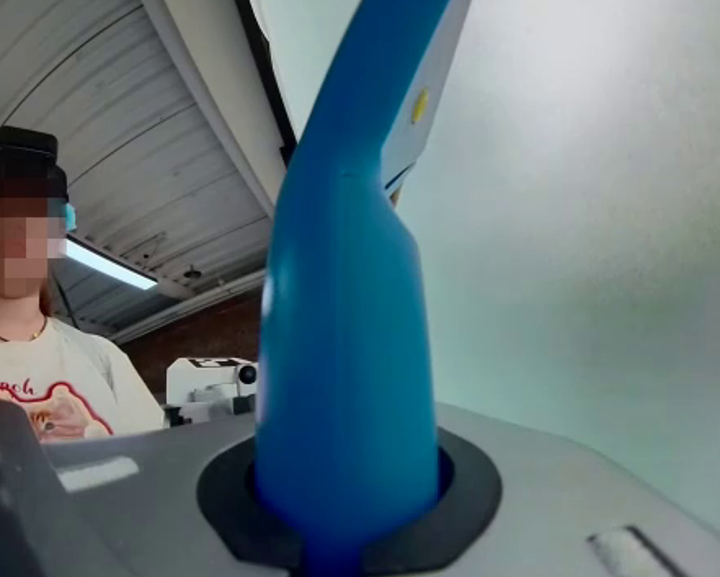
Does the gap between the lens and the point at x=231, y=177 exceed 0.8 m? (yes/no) yes
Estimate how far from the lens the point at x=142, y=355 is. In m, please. about 3.01 m
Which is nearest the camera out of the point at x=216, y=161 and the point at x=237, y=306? the point at x=216, y=161
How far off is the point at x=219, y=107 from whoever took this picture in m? about 1.06 m
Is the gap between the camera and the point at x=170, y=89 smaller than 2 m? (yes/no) yes
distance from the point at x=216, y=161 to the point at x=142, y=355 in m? about 3.27 m
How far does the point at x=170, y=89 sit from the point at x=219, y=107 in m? about 0.41 m
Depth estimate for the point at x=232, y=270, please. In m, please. about 3.35 m
